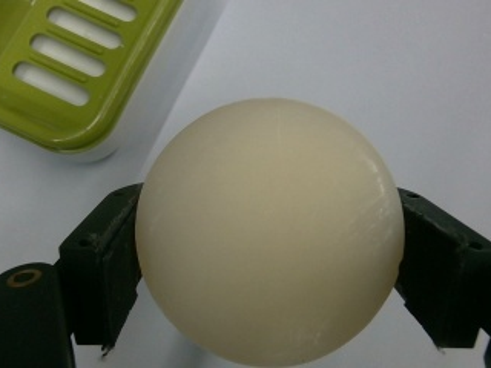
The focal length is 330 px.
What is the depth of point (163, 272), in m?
0.076
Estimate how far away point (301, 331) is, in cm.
7.3
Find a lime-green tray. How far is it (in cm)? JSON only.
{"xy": [36, 63], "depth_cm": 17.2}
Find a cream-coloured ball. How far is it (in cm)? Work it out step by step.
Pixel: (270, 216)
Opposite edges: (137, 233), (402, 233)
Size in pixels = 402 - 137 = 265 px
Physical size: about 6.2 cm
Depth = focal length * physical size / size in pixels = 330 * 6.2 / 265 = 7.7 cm
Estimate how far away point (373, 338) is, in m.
0.170
